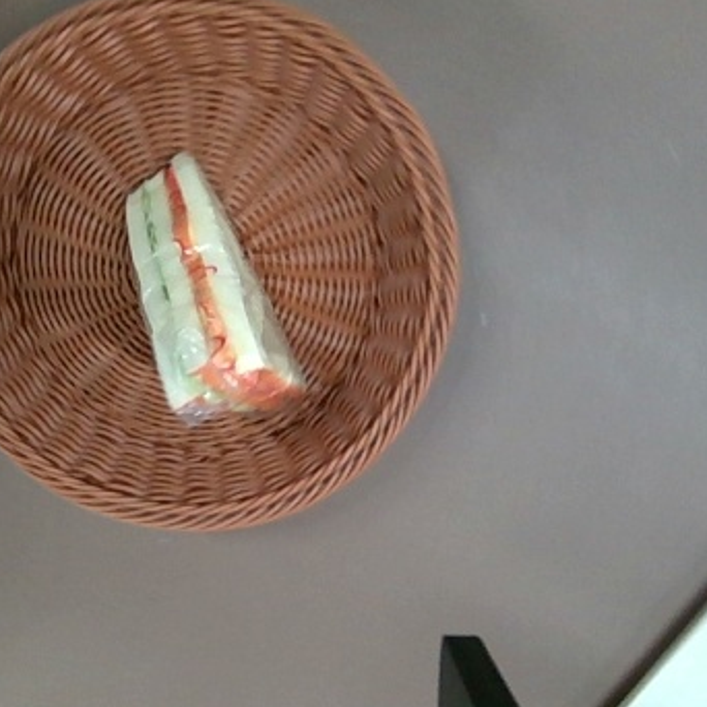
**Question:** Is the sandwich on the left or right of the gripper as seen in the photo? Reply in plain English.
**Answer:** Easy: left.

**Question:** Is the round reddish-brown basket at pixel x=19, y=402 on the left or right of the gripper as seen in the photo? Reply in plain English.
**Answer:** Easy: left.

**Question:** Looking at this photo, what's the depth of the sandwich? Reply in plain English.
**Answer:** About 0.383 meters from the camera.

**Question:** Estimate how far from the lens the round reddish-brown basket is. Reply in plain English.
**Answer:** That's 0.469 meters.

